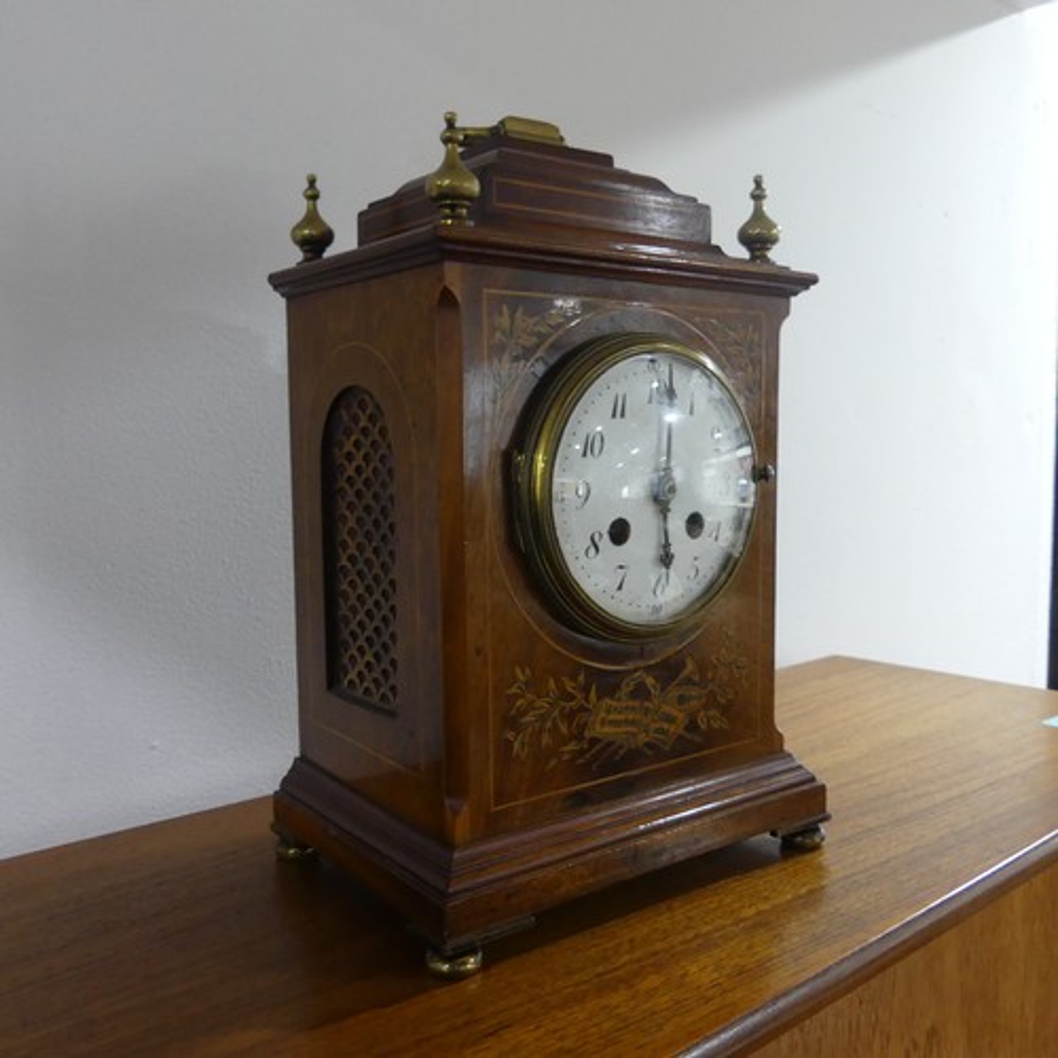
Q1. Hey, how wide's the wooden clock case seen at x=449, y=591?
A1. around 204 mm

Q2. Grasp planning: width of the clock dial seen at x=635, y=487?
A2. around 130 mm

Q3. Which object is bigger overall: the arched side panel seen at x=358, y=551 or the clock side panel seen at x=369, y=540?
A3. the clock side panel

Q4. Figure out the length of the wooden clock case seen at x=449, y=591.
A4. around 340 mm

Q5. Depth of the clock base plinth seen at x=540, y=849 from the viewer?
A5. around 687 mm

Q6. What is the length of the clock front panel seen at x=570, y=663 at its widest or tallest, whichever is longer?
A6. around 221 mm

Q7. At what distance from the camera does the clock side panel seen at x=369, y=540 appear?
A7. around 730 mm

